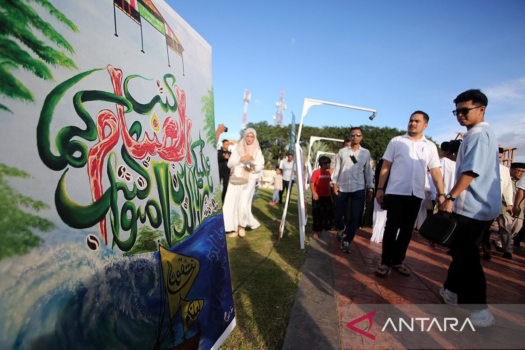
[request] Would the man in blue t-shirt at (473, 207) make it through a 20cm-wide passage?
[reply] no
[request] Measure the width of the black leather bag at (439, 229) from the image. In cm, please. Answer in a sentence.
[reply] The physical width of the black leather bag at (439, 229) comes out to 25.2cm.
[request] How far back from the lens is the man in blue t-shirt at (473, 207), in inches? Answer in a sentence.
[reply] The man in blue t-shirt at (473, 207) lies at roughly 99.8in from the camera.
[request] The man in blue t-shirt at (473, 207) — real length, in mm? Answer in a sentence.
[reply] The real-world length of the man in blue t-shirt at (473, 207) comes to approximately 1722mm.
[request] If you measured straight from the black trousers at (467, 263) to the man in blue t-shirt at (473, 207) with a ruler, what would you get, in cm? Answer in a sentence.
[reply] Measured in 3D, the distance from the black trousers at (467, 263) to the man in blue t-shirt at (473, 207) is 41.7cm.
